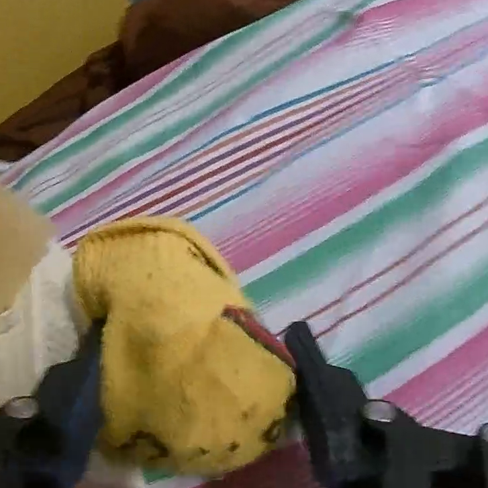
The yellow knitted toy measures 0.04 m across.
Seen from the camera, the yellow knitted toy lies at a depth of 0.09 m.
